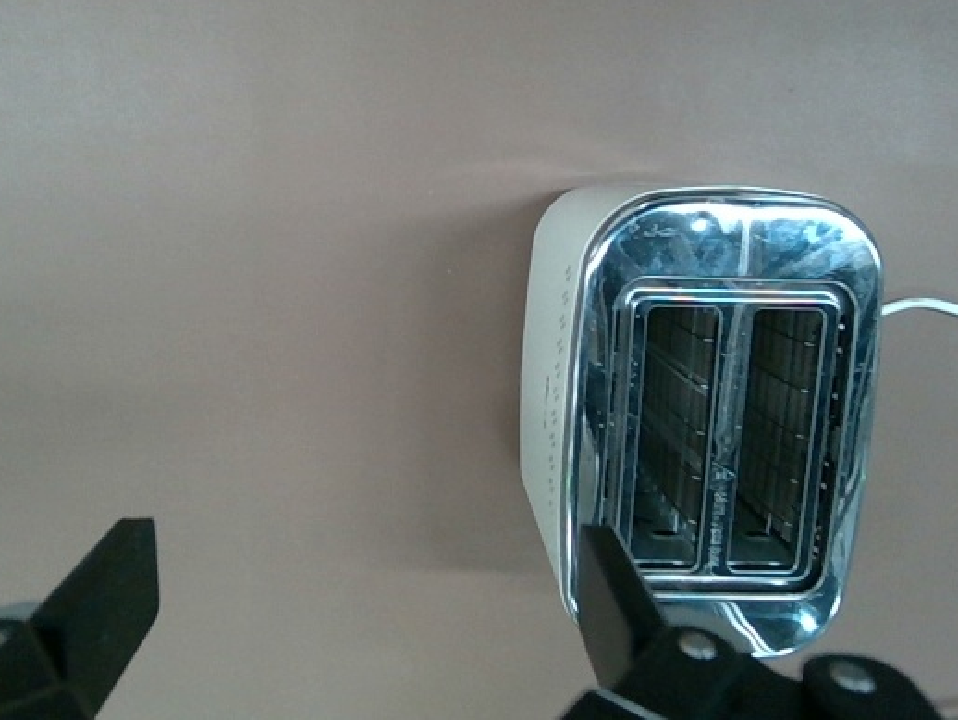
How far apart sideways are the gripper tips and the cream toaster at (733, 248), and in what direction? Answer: 161 mm to the right
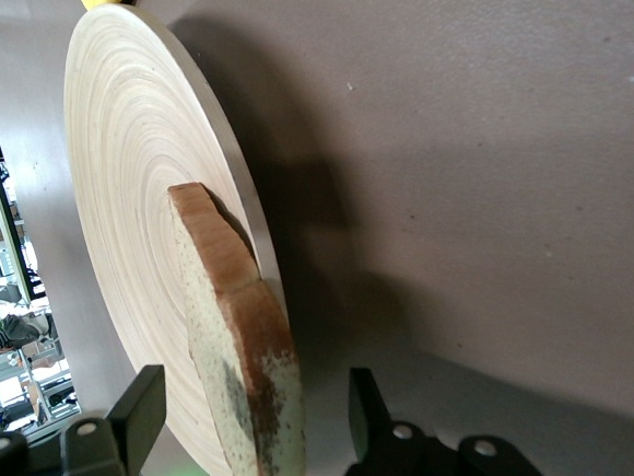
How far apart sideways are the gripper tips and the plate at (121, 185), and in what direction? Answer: 118 mm to the left
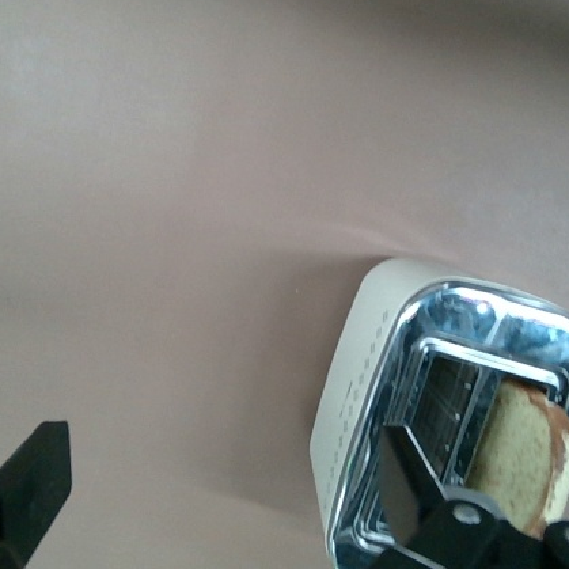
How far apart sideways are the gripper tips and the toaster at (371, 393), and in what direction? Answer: 90 mm to the right
